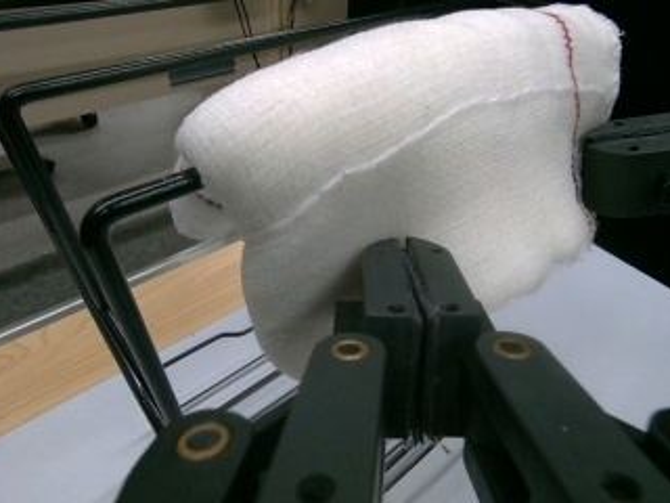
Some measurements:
Question: Does the cloth near x=413, y=135 appear closer to the camera than point x=428, y=275 in this picture?
Answer: no

Question: What's the z-distance of point x=246, y=334 from the camera? Answer in inches.
Answer: roughly 14.9 inches

Question: By what amount is point x=336, y=133 deeper than point x=434, y=392? Answer in inches.
Answer: roughly 1.1 inches

Question: Quick one: point x=545, y=365 or point x=95, y=143, which is farther out from the camera?
Answer: point x=95, y=143

Question: Given 2 inches, is point x=396, y=288 nearer the camera than that?
Answer: no

Question: Estimate the real-world distance between the cloth near x=413, y=135 and point x=434, y=392. Answer in inches.
Answer: roughly 2.6 inches

